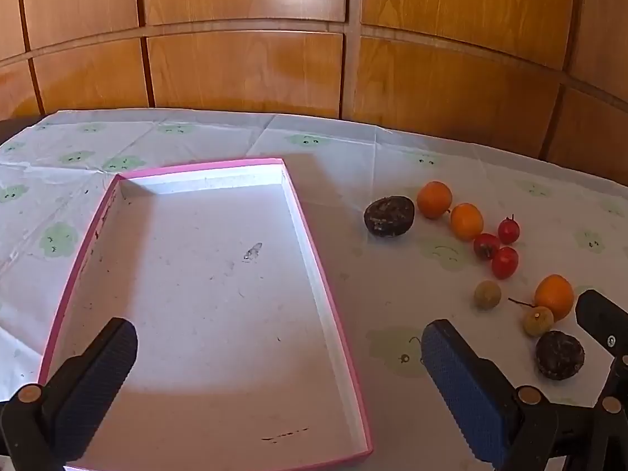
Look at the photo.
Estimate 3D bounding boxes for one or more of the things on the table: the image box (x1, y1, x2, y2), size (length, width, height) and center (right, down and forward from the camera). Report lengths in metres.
- small brown round fruit: [473, 281, 502, 311], [0.022, 0.018, 0.016], [0.146, 0.053, 0.261] m

